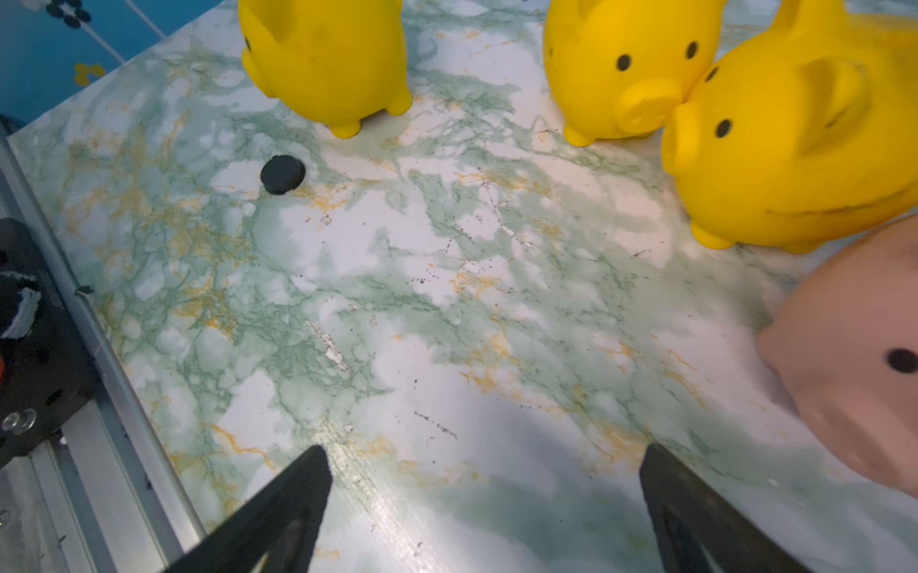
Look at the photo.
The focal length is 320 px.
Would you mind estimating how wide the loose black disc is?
around 35 millimetres
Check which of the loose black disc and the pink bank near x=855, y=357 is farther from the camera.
the loose black disc
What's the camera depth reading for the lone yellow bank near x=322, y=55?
around 217 millimetres
